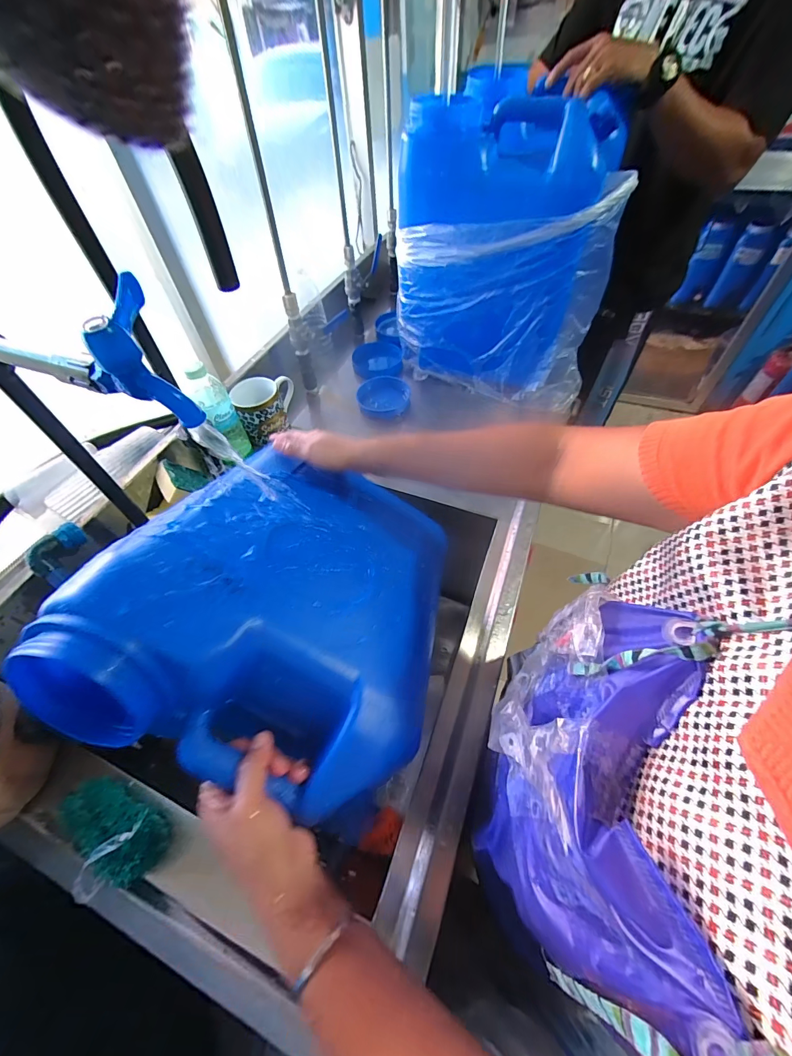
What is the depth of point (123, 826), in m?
0.383
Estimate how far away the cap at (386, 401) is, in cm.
83.3
